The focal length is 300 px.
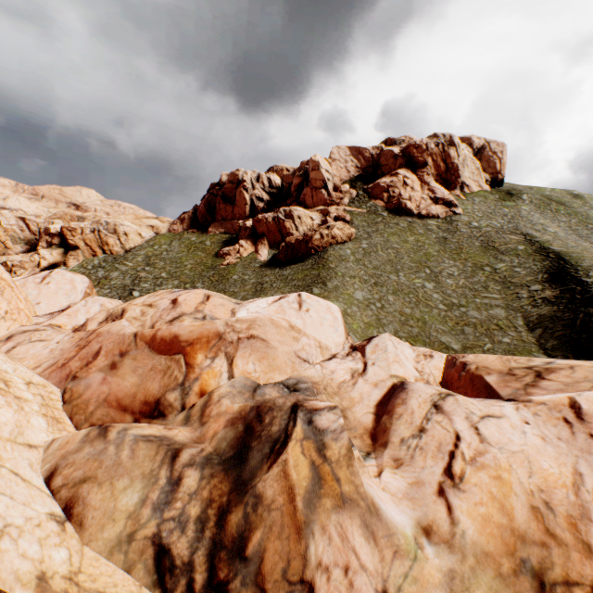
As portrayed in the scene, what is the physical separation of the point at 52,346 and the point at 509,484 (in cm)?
1457

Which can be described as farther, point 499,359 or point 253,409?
point 499,359

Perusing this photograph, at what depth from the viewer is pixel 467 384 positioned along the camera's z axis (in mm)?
12398

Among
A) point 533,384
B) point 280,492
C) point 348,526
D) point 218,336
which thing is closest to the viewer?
point 348,526

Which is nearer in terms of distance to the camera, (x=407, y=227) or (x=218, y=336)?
(x=218, y=336)

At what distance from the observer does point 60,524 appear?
16.4 feet

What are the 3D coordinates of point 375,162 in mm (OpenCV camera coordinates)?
(15614, -26388, 58438)

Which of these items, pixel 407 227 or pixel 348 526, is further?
pixel 407 227

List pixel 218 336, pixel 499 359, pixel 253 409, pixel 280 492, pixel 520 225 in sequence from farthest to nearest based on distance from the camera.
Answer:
pixel 520 225, pixel 499 359, pixel 218 336, pixel 253 409, pixel 280 492

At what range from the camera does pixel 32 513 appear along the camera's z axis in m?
4.75

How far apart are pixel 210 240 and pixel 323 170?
23811 millimetres

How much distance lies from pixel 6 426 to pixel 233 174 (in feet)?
185

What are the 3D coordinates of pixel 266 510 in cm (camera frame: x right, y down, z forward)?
(-54, 383, 532)

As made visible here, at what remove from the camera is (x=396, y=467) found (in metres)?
6.75

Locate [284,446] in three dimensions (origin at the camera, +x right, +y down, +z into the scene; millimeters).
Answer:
(-236, 3054, 6051)

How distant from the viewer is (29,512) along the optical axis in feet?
15.4

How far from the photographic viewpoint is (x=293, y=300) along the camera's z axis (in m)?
14.6

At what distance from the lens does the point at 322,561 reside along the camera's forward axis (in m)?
4.82

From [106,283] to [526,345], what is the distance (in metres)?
50.6

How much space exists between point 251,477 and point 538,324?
31.0 m

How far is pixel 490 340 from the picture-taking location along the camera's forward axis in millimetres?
26656

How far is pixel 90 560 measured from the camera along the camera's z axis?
4.80 metres

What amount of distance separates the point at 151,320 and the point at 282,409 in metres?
8.35
